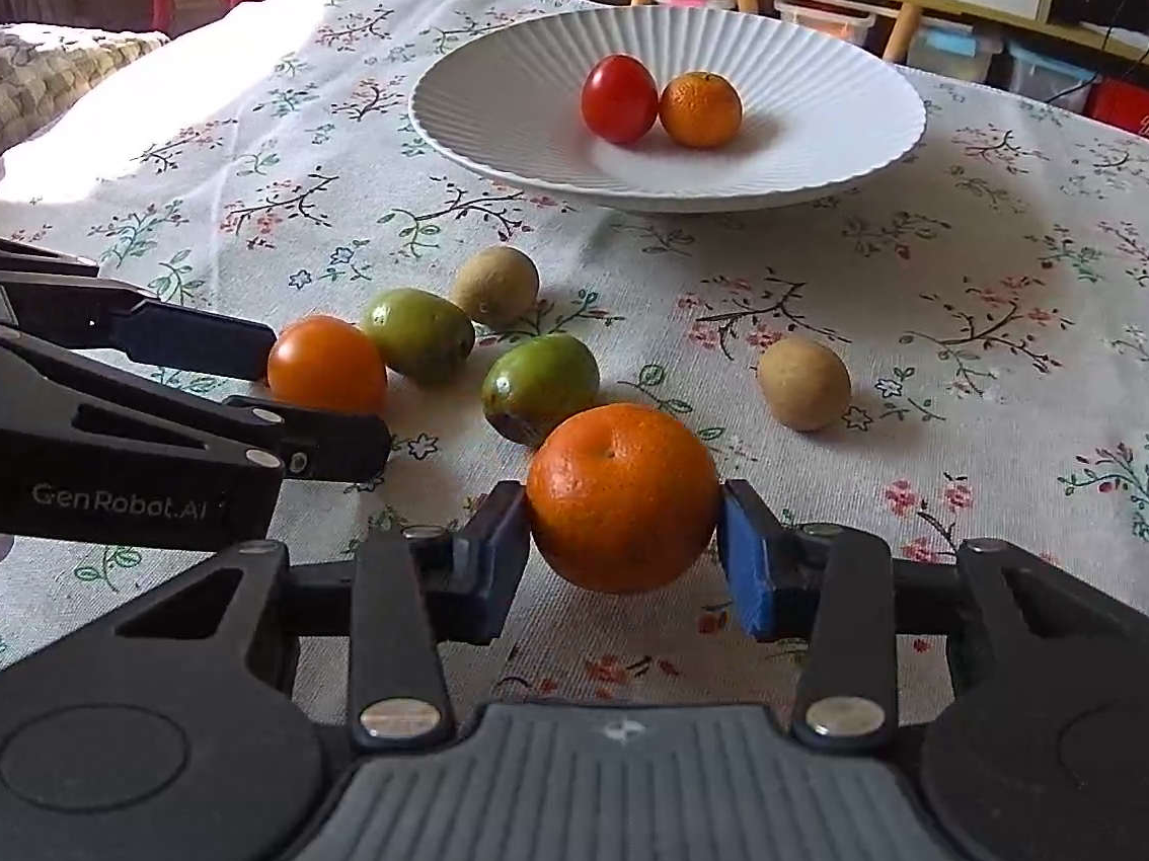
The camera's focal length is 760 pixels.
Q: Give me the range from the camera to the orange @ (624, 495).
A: 12.6 centimeters
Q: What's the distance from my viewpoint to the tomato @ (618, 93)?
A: 30.6 centimeters
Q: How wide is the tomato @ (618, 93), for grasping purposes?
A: 3.4 centimeters
